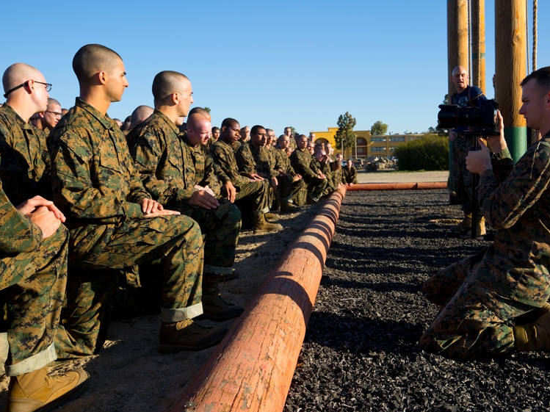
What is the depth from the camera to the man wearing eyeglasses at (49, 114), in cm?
524.2
